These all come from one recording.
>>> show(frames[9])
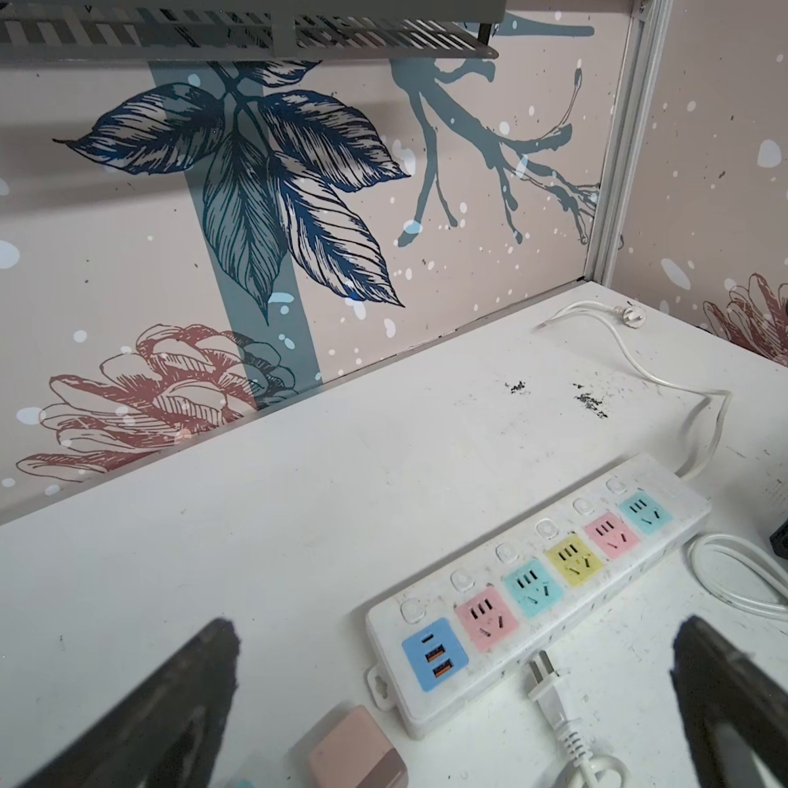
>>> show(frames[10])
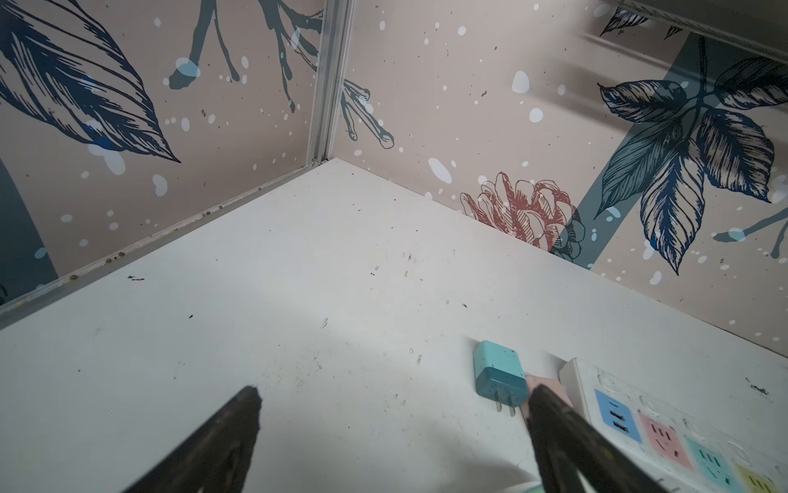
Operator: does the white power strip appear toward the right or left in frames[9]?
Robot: Right
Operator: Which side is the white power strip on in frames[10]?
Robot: Right
